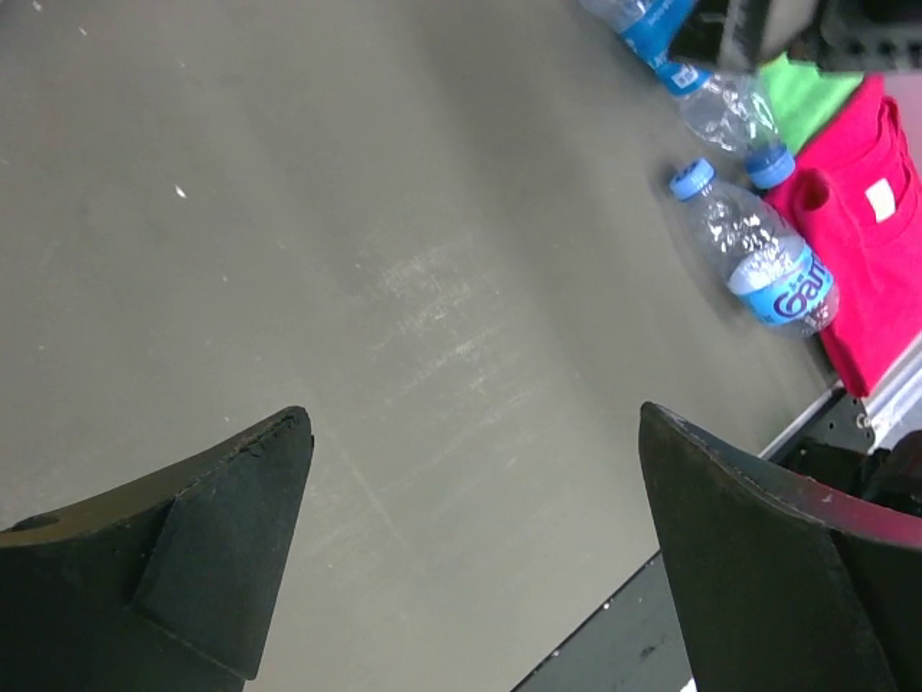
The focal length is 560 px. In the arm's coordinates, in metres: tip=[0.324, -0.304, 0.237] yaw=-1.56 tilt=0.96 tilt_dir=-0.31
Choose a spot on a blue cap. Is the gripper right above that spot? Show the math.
Blue cap: at (699, 173)
Going straight down, the gripper lands at: (332, 383)
Offset right in the picture ≈ 0.261 m
Offset up in the picture ≈ 0.150 m
Picture right, in the arm's axes = (cos(yaw), sin(yaw)) = (cos(-1.56), sin(-1.56)) = (0.011, -1.000)
Picture up, in the arm's axes = (-sin(yaw), cos(yaw)) = (1.000, 0.011)
Move = offset right × picture right + offset up × picture up = 0.261 × (0.011, -1.000) + 0.150 × (1.000, 0.011) = (0.153, -0.259) m
Goal = tip + move = (0.324, -0.304) + (0.153, -0.259) = (0.477, -0.563) m
Length of the move = √(0.153² + (-0.259)²) = 0.301 m
Lined up (within 0.02 m)? 0.301 ≥ 0.02, so no
